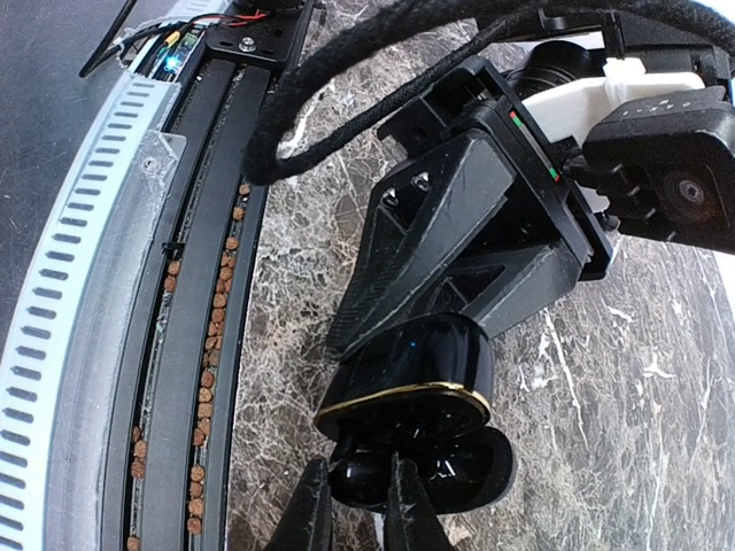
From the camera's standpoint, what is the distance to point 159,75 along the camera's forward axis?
0.245 metres

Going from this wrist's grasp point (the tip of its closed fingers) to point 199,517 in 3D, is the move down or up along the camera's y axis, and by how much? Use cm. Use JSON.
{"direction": "down", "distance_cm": 6.3}

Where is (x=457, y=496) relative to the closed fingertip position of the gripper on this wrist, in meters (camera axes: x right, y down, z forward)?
(0.026, 0.005, -0.005)

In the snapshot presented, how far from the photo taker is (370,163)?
272 mm

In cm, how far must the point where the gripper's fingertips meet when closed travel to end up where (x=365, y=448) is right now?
0.8

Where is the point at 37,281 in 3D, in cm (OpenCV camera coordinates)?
(-16.9, 0.3, 16.1)

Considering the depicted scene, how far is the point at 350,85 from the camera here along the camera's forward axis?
0.998ft

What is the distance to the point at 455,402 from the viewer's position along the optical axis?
90mm

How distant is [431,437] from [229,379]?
4.69 inches

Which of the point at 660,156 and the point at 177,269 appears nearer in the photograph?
the point at 660,156

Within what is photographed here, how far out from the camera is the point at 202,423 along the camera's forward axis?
0.573ft

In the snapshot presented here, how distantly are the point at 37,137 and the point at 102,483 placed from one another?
21.6cm

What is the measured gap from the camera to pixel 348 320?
117mm

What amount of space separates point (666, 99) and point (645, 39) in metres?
0.084

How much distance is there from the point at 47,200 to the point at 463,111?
225mm

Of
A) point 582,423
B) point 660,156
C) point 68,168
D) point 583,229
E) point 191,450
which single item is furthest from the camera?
point 582,423

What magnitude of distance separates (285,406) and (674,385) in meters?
0.383

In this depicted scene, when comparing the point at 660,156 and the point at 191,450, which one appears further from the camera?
the point at 191,450

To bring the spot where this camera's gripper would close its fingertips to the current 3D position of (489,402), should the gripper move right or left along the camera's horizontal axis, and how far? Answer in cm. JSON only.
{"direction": "right", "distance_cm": 3.3}

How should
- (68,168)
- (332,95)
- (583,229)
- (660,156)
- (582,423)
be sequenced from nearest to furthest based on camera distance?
(660,156)
(583,229)
(68,168)
(582,423)
(332,95)

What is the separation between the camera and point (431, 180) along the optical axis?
0.123 meters

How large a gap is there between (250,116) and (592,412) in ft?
1.089

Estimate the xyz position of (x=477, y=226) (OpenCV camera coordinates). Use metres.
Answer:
(0.036, -0.015, 0.112)

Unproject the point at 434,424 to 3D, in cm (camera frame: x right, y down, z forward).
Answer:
(2.0, 3.8, 9.6)

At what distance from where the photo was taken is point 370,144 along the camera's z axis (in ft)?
0.923

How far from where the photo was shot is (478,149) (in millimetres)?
109

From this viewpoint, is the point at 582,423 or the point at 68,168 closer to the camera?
the point at 68,168
